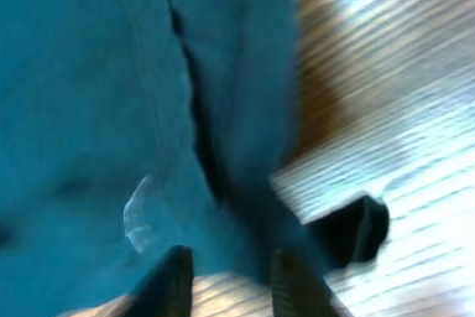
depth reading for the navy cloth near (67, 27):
228 millimeters
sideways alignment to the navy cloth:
94 millimeters to the left
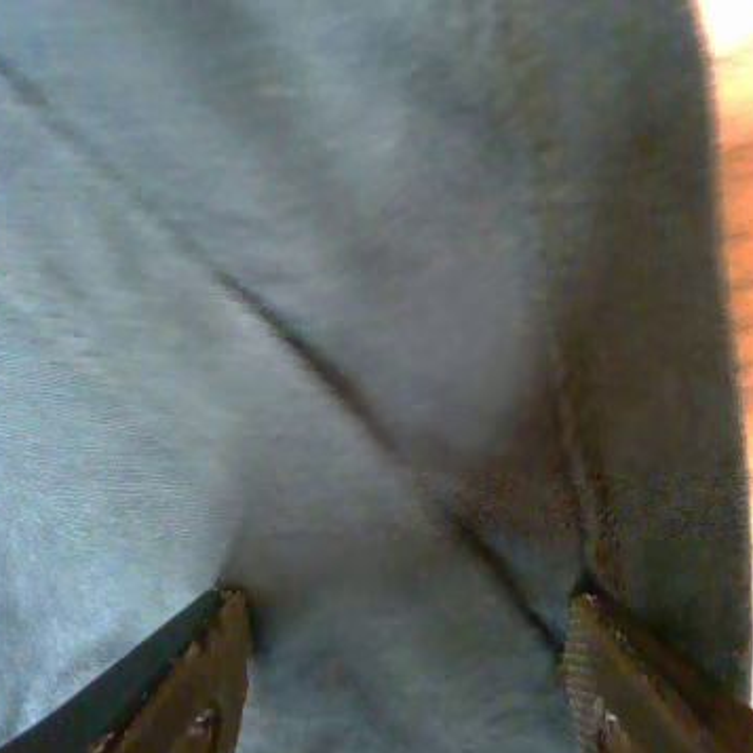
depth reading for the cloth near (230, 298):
90 millimeters
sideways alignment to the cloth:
23 millimeters to the left
